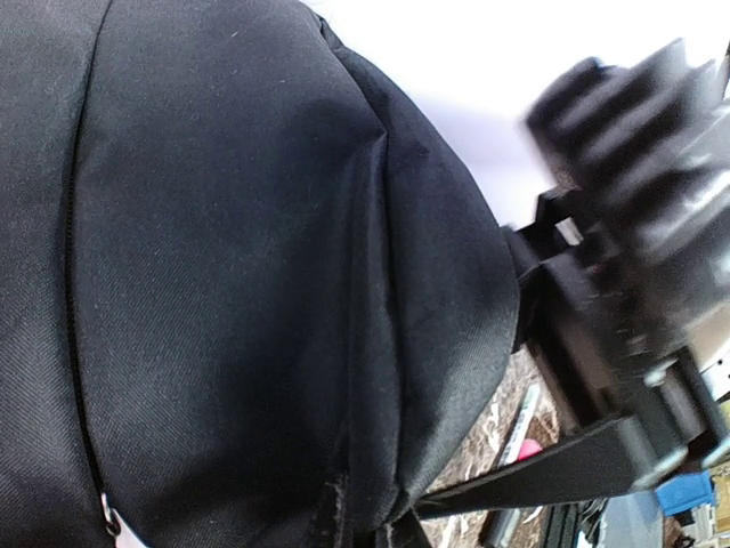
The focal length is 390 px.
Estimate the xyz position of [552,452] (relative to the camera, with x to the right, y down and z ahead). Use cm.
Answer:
(5.0, 4.5, 8.4)

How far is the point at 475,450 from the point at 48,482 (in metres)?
0.260

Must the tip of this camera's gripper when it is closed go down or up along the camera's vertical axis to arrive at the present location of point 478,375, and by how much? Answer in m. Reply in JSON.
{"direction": "up", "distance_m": 0.032}

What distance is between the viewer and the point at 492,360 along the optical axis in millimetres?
84

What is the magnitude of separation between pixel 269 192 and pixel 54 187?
7.6 centimetres

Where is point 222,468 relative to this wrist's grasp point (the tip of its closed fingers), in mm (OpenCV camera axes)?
(-39, -1, 3)

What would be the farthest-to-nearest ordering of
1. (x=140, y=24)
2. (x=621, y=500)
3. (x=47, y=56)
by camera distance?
(x=621, y=500), (x=140, y=24), (x=47, y=56)

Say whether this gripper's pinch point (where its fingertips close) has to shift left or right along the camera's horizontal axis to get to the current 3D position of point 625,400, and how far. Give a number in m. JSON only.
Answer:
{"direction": "right", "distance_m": 0.066}

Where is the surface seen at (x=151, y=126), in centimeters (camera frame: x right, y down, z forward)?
(-7.4, -5.4, 12.2)

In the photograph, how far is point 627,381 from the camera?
80mm

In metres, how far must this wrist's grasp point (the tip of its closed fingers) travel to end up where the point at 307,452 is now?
0.019

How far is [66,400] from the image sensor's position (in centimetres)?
8.4

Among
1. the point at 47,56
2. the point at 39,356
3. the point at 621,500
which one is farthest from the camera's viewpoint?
the point at 621,500

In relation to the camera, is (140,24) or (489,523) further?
(489,523)

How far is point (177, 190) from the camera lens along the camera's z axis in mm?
117

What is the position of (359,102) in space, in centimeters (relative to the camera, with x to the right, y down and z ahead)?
(0.2, -5.8, 12.3)

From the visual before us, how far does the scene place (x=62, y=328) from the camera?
0.091m

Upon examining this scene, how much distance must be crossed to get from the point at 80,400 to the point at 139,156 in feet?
0.267

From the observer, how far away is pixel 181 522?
0.282 feet

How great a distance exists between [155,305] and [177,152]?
0.179ft

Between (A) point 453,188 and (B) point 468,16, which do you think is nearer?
(A) point 453,188

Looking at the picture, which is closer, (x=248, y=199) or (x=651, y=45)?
(x=248, y=199)

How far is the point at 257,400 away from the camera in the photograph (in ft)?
0.340

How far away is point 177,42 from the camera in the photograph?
0.139m

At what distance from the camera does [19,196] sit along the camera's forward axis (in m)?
0.090

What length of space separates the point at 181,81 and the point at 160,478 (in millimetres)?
141

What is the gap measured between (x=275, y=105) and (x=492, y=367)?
0.362 ft
